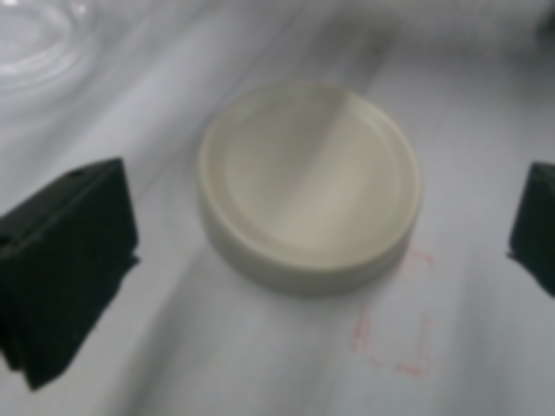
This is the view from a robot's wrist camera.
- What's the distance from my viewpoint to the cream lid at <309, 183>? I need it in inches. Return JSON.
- {"estimate_in": 5.2}
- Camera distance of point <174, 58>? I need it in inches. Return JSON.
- {"estimate_in": 7.0}
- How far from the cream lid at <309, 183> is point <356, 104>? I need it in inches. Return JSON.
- {"estimate_in": 1.7}
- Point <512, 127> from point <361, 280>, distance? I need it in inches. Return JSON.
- {"estimate_in": 4.8}
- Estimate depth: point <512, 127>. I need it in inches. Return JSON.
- {"estimate_in": 7.1}
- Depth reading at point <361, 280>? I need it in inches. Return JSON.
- {"estimate_in": 5.2}
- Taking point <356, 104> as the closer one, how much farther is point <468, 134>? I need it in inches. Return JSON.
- {"estimate_in": 1.0}
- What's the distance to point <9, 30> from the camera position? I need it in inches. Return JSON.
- {"estimate_in": 6.9}
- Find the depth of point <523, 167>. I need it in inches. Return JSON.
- {"estimate_in": 6.7}
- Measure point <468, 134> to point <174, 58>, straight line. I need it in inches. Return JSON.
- {"estimate_in": 5.7}
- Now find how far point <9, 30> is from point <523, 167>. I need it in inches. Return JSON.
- {"estimate_in": 9.6}
